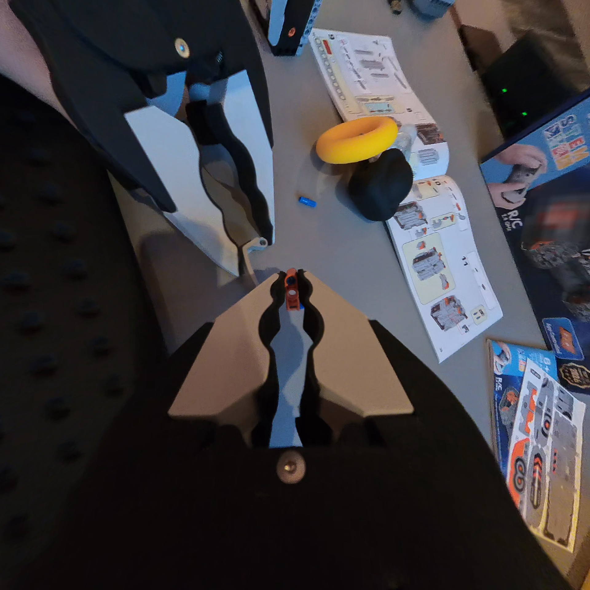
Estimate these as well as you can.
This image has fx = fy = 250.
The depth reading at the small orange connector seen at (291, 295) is 14 cm.
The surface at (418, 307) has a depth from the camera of 25 cm.
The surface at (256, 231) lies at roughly 20 cm from the camera.
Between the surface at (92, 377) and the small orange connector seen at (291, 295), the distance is 11 cm.
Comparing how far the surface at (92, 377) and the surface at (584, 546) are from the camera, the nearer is the surface at (92, 377).
